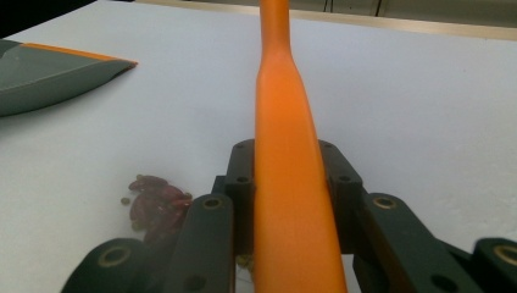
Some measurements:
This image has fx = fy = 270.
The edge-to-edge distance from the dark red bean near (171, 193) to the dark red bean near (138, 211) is 0.4 inches.
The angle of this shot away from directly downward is 46°.
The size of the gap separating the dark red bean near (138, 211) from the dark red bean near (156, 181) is 0.4 inches.
